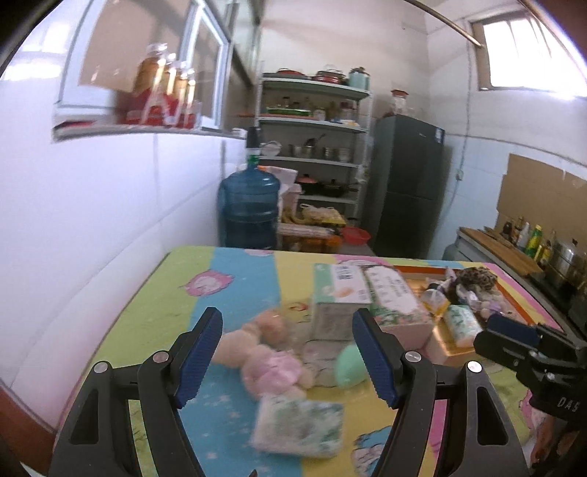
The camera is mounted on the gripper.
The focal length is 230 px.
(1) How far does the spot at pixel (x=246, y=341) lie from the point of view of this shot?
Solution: Around 22.2cm
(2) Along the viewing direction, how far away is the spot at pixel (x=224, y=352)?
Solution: Around 21.0cm
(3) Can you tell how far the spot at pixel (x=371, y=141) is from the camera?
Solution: Around 207.9cm
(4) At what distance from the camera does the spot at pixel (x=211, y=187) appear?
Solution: Around 82.2cm
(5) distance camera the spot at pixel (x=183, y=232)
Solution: Around 58.2cm
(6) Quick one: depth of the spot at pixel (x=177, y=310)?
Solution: Around 29.9cm
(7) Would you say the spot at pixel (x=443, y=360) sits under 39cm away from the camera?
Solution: Yes
